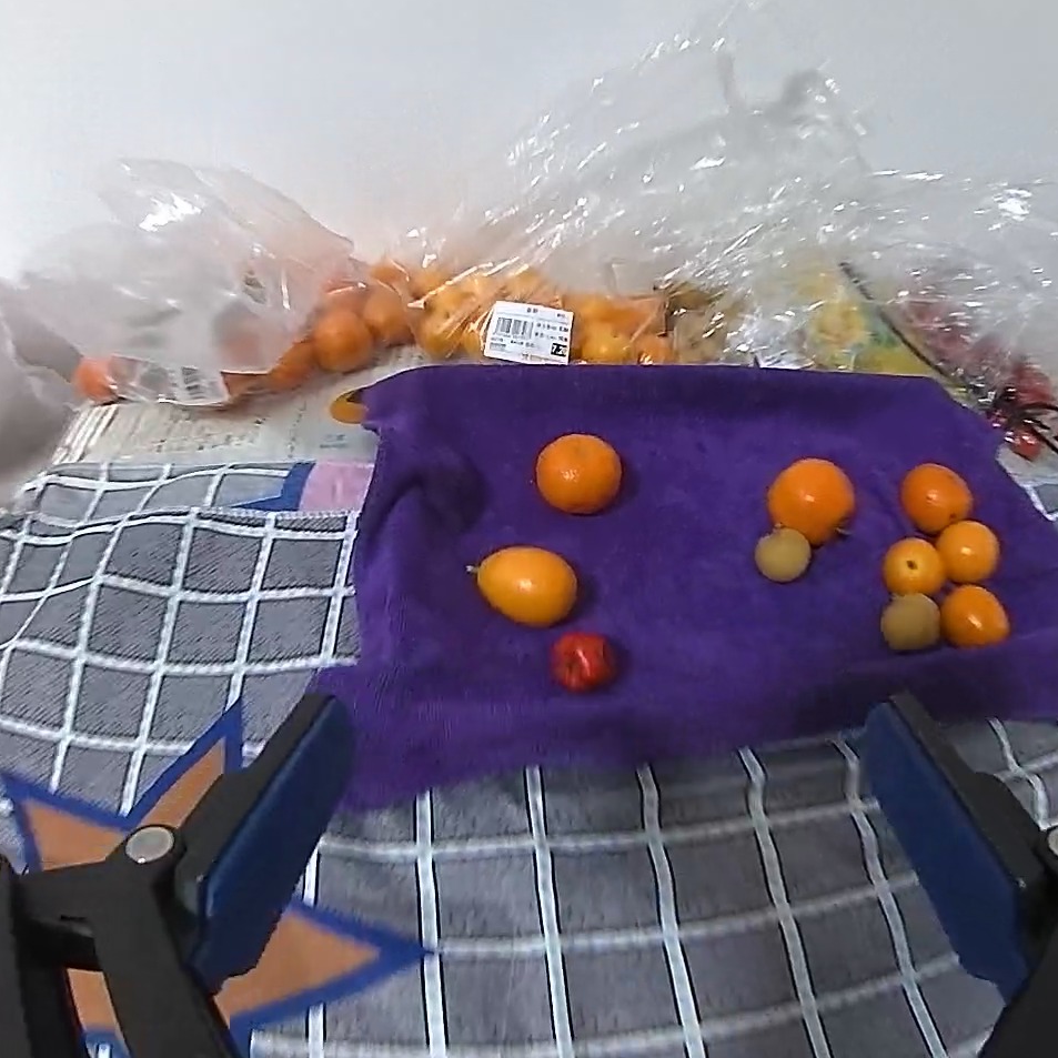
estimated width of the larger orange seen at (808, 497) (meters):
0.04
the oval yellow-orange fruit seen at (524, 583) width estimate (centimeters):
4
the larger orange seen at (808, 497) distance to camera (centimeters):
32
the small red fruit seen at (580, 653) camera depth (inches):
10
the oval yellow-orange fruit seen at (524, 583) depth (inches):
11
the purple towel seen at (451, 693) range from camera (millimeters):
234
